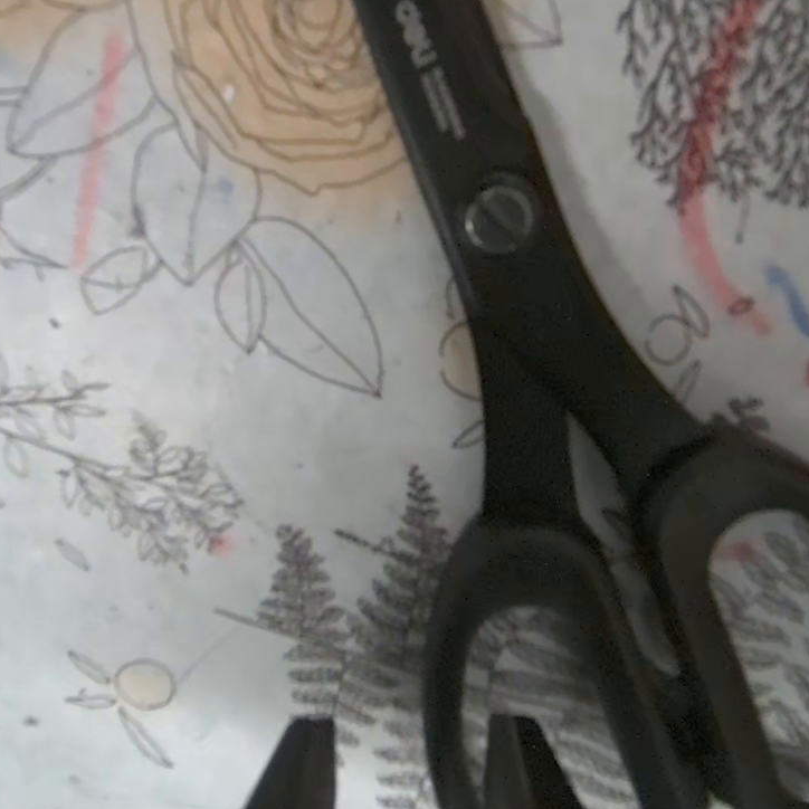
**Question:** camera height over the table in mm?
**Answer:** 92mm

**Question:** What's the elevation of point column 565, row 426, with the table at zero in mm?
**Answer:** 0mm

